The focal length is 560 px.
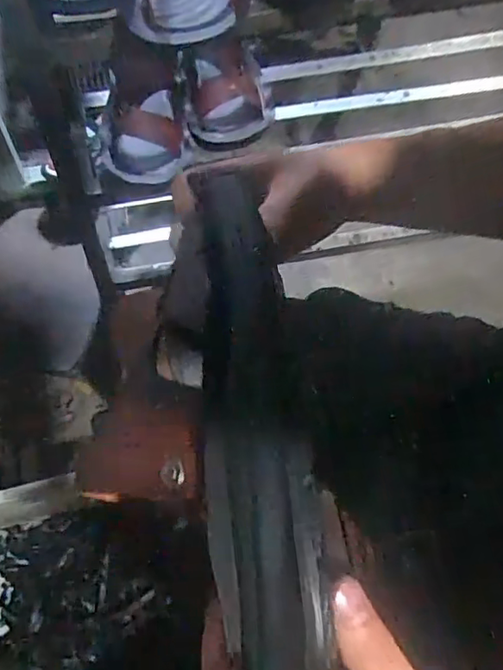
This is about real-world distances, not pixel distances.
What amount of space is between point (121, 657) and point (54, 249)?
0.91m

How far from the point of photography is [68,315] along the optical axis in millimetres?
1307

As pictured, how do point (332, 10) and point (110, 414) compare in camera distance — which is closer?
point (332, 10)

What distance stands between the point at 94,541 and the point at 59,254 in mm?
709

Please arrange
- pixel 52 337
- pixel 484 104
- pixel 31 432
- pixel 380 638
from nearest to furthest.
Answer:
pixel 380 638
pixel 484 104
pixel 31 432
pixel 52 337

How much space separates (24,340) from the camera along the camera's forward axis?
1.23 meters

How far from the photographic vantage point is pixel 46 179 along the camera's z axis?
1283mm

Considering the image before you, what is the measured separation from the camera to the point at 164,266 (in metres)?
0.98

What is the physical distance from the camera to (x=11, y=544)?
3.185ft

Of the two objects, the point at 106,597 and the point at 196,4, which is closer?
the point at 196,4

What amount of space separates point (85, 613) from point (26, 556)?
0.18 m

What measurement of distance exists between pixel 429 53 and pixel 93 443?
94.7cm

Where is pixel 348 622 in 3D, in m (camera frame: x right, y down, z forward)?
(0.038, 0.116, 0.231)

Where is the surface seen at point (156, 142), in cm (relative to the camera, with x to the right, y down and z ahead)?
(-12.9, -25.4, 73.1)

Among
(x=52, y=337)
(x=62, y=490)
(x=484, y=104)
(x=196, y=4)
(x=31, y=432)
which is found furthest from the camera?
(x=52, y=337)

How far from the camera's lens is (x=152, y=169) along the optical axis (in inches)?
28.55

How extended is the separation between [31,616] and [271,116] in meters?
0.91

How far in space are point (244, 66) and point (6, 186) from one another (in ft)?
2.58

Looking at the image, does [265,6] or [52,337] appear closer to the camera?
[265,6]

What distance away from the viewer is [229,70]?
2.420ft

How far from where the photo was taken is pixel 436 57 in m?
0.91

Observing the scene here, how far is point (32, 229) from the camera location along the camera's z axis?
1.32 m

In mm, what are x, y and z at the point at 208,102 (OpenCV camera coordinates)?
(-61, -308, 743)
